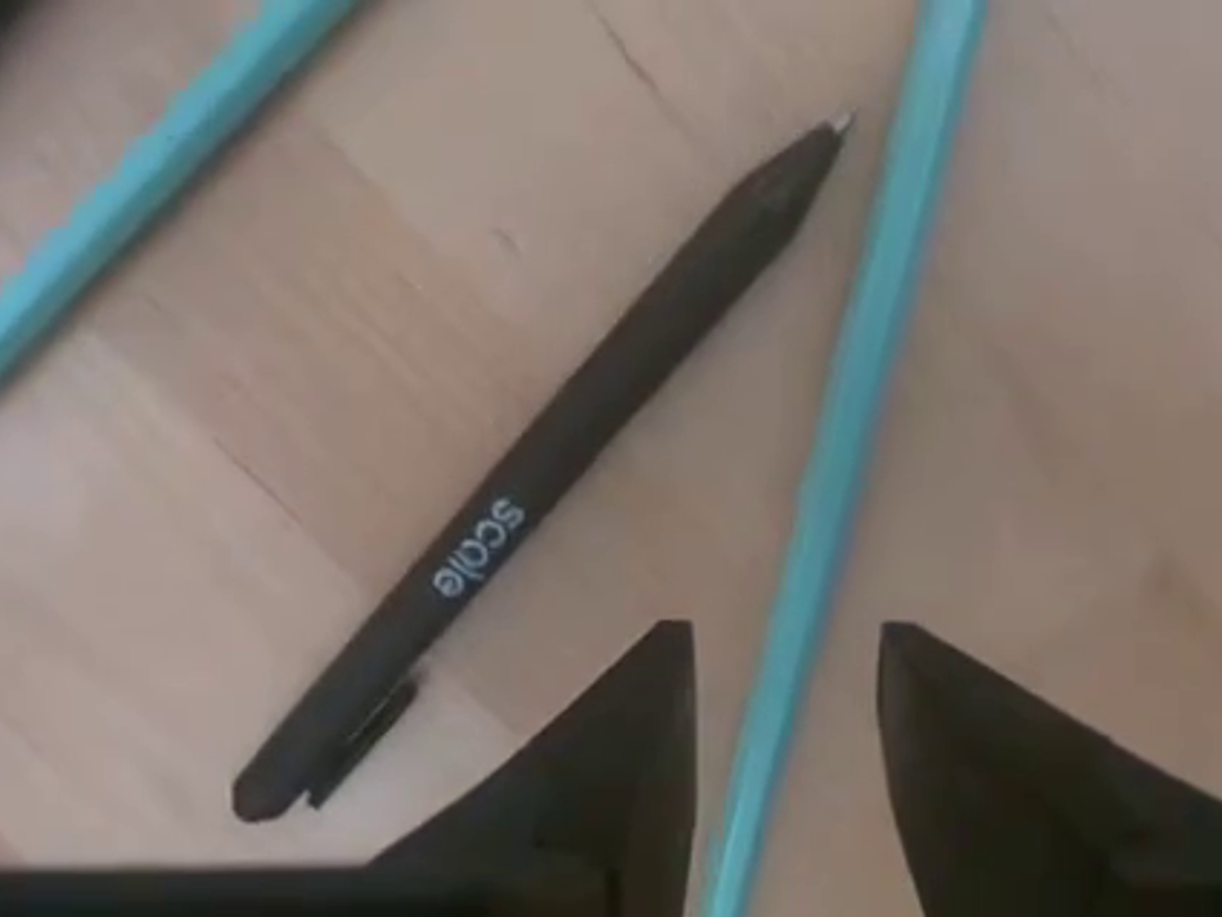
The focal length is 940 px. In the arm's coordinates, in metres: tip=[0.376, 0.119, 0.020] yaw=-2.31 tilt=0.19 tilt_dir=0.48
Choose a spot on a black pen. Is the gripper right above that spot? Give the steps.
Black pen: pixel (540, 494)
Where the gripper would land: (823, 588)
Error right in the image ≈ -0.039 m
Error up in the image ≈ 0.015 m
Image right, in the arm's axes = (cos(yaw), sin(yaw)) = (cos(-2.31), sin(-2.31)) = (-0.674, -0.739)
Image up, in the arm's axes = (-sin(yaw), cos(yaw)) = (0.739, -0.674)
Move = error right · image right + error up · image up = -0.039 · (-0.674, -0.739) + 0.015 · (0.739, -0.674) = (0.037, 0.019) m
New position = tip + move = (0.376, 0.119) + (0.037, 0.019) = (0.413, 0.138) m
Distance to move = √(0.037² + 0.019²) = 0.042 m
Lined up (within 0.02 m)? 0.042 ≥ 0.02, so no
